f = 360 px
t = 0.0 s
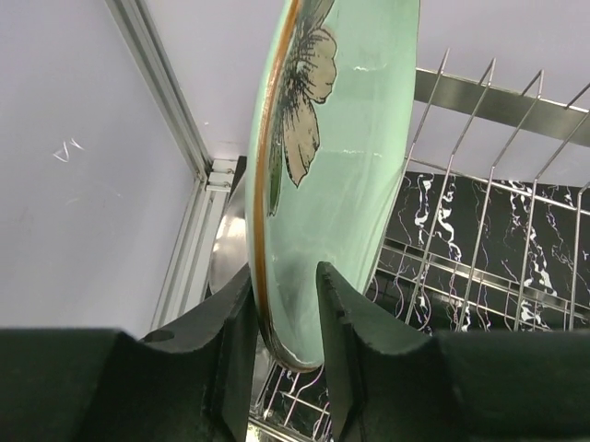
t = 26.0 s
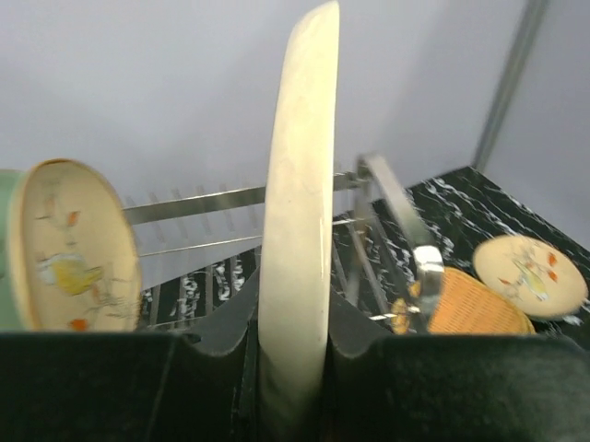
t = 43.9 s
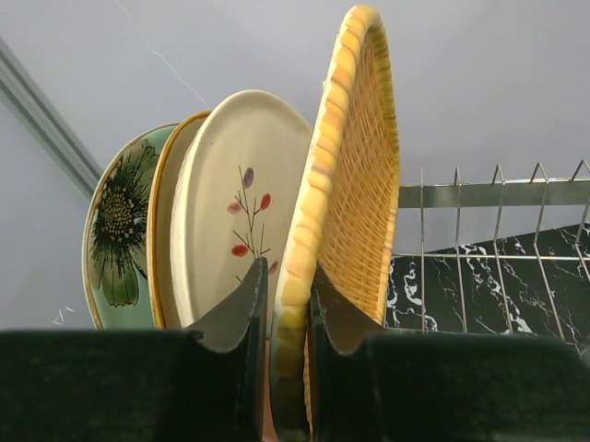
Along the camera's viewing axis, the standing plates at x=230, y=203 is 18 cm out.
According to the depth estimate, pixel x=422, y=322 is 61 cm from the camera.
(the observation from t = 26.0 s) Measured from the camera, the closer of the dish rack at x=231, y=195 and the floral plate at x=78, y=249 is the floral plate.
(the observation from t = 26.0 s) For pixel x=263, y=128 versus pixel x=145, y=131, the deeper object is pixel x=263, y=128.
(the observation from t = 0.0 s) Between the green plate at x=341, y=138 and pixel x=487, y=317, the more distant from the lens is pixel x=487, y=317.
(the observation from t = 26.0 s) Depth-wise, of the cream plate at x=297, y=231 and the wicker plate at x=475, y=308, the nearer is the cream plate.
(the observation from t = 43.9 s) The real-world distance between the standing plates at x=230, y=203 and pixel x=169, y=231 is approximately 4 cm.
